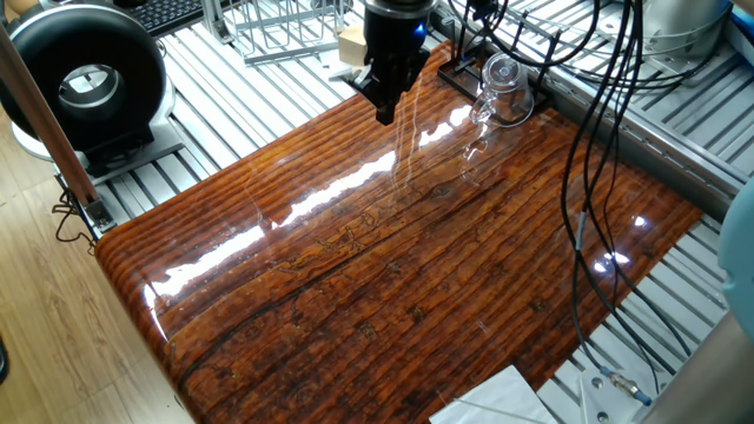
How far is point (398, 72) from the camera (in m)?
0.683
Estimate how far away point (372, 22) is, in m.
0.611
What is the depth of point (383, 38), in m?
0.615
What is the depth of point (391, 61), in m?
0.650
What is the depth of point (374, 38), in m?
0.622
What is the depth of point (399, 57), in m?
0.665
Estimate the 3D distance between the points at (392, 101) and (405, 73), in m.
0.044
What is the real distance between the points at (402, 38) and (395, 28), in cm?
1.4
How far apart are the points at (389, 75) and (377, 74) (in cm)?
1.5
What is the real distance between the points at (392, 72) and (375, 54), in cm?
3.6
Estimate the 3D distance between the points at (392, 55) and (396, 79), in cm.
4.3
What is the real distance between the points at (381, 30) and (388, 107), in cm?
12.5
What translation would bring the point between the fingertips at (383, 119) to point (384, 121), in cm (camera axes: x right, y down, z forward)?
0.1, 0.5, -1.0
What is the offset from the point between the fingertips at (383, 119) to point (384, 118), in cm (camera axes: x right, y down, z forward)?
0.1, 0.1, -1.4
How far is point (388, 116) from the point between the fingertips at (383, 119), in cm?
1.9
